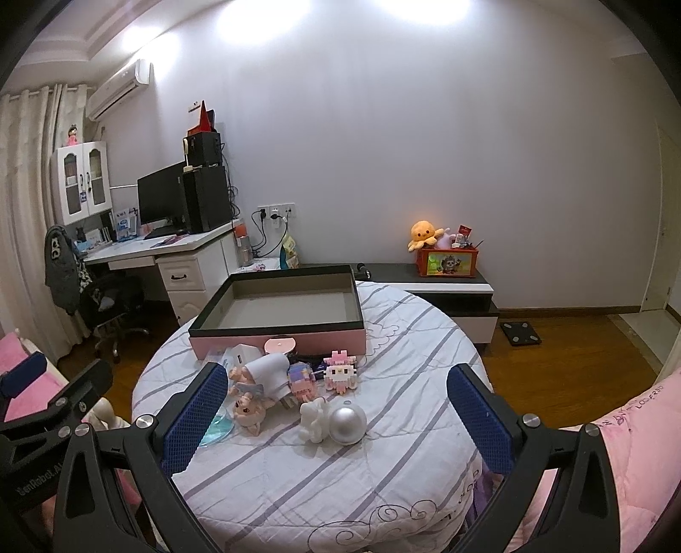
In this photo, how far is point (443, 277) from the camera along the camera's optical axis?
4.403 ft

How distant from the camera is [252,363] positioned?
0.276m

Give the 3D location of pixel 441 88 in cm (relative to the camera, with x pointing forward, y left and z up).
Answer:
(107.5, -60.6, 116.5)

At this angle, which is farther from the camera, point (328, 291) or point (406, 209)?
point (406, 209)

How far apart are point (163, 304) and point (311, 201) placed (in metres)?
1.669

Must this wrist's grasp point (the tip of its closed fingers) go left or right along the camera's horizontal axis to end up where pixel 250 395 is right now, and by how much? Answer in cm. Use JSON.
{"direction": "left", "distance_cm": 9.6}

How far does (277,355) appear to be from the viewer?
0.979 feet

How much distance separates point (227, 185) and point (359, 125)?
35.58 inches

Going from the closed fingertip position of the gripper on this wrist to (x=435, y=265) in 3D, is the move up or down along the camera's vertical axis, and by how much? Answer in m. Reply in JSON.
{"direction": "up", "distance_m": 0.178}

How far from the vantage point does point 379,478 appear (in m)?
0.208

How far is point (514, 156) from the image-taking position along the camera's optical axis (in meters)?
1.158

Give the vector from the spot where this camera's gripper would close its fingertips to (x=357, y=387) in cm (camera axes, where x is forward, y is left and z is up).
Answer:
(20.2, -2.8, -9.0)

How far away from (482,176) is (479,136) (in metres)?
0.248

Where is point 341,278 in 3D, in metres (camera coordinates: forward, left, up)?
(0.583, -0.013, 0.029)

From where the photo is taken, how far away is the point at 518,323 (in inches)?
58.91

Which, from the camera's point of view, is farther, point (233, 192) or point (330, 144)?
point (233, 192)

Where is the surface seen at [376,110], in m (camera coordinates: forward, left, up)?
(1.207, -0.231, 1.021)

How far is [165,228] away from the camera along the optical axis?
1.576m

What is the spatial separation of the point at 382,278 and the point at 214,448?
1240 mm

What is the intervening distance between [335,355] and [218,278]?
1225mm

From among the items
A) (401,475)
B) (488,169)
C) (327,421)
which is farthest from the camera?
(488,169)

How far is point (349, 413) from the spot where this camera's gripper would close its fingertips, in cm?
14.8

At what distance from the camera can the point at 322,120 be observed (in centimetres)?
127.4

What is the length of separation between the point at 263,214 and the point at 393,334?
1.382 m

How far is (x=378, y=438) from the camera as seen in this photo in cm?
25.4

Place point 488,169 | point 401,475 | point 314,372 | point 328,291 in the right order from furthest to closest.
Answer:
point 488,169, point 328,291, point 314,372, point 401,475

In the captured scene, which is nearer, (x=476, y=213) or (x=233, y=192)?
(x=476, y=213)
